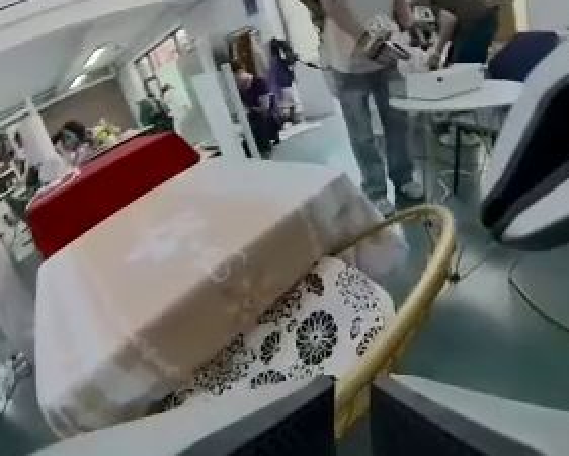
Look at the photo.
Q1. Does the spot at pixel column 229, row 122 lie farther from the camera than the spot at pixel column 484, row 313? Reply YES or NO.
A1. YES.

Q2. Where along the depth axis is the spot at pixel column 191, row 15, counting from the camera, in centimetres? Roughly is fine. Number only.
A2. 470

Q3. How far are the spot at pixel column 229, row 122 and the spot at pixel column 203, row 100 from each other, in centimetres? Roughly is fine. Number only.
A3. 33

Q4. Tell me if the spot at pixel column 505, row 270 is nearer to the camera than 52 cm. Reply YES or NO.
A4. NO.

Q5. i need the depth for the spot at pixel column 150, row 339
Give it in centimetres. Roughly is fine. Number only.
A5. 40

Q6. Tell me whether the spot at pixel column 203, row 100 is closer to the camera than the spot at pixel column 114, row 185. Reply YES or NO.
A6. NO.

